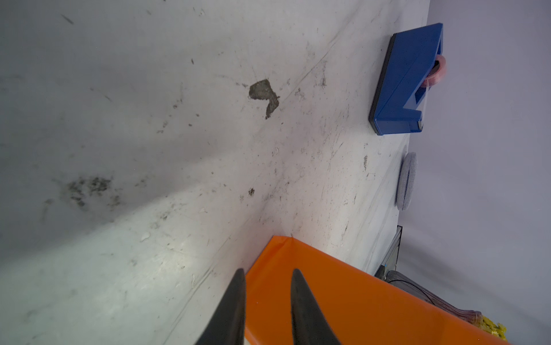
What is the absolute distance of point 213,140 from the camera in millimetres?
129

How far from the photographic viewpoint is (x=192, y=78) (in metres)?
0.113

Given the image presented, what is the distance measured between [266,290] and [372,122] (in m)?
0.283

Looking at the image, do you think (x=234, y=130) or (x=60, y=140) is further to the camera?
(x=234, y=130)

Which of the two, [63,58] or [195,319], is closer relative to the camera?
[63,58]

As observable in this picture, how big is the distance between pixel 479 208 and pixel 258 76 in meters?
0.735

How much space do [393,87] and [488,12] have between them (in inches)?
16.66

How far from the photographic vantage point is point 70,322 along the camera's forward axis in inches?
3.66

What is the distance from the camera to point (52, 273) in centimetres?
8.6

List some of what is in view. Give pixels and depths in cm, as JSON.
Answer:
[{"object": "blue tape dispenser", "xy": [405, 80], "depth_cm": 29.5}, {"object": "paper", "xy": [343, 298], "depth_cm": 14.1}]

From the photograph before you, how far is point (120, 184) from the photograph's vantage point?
3.87 inches

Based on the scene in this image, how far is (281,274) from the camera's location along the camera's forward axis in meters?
0.169

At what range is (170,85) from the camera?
4.17 inches

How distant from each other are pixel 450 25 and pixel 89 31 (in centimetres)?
74.3

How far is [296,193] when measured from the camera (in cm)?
20.6

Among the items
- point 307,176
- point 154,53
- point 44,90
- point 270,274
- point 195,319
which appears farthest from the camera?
point 307,176

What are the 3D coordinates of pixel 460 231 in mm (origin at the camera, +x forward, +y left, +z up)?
(589, -579, -173)

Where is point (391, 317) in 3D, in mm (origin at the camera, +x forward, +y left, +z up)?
(126, -79, -89)
